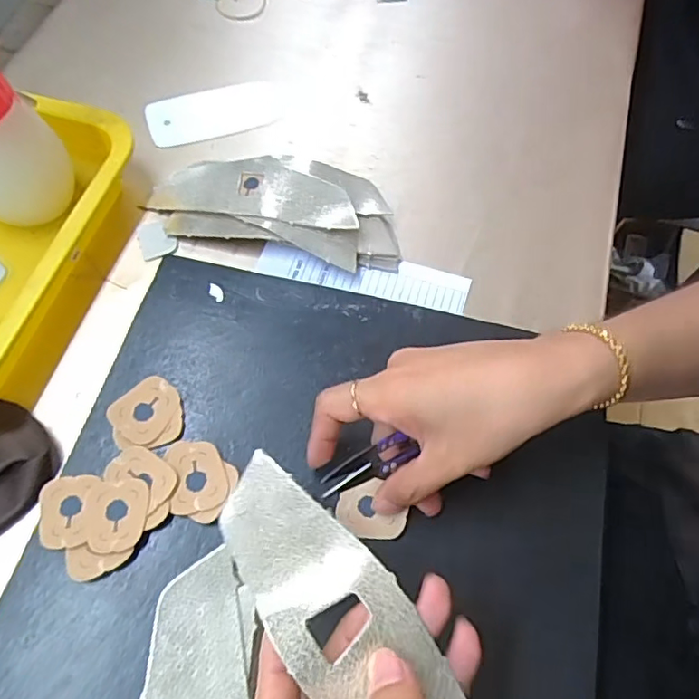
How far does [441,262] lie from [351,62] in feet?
0.698

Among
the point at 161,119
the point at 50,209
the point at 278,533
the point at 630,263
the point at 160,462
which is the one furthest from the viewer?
the point at 630,263

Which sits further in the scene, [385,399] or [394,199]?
[394,199]

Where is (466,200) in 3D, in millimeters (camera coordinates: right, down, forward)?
(92, -117, 445)

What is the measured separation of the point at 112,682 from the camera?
27.7 cm

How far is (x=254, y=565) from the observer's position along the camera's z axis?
0.743ft

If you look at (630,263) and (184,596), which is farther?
(630,263)

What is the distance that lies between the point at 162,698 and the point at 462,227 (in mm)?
352

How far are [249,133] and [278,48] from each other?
0.096 meters

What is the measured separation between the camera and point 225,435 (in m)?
0.333

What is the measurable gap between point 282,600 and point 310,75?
1.406 feet

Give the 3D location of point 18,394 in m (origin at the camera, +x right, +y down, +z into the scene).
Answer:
(-0.210, 0.028, 0.358)

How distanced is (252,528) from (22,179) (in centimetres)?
29.7

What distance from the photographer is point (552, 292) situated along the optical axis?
1.339 feet

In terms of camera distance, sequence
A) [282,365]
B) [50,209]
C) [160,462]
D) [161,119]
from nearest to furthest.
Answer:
[160,462] < [282,365] < [50,209] < [161,119]

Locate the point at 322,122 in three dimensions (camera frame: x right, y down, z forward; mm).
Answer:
(-22, -188, 467)

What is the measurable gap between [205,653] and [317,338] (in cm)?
18.5

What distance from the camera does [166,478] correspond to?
1.028 ft

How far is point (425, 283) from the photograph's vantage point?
406 millimetres

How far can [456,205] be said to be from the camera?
44.2 cm

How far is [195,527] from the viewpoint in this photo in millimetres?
308

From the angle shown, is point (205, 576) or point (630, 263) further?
point (630, 263)

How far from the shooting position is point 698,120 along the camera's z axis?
24.00 inches
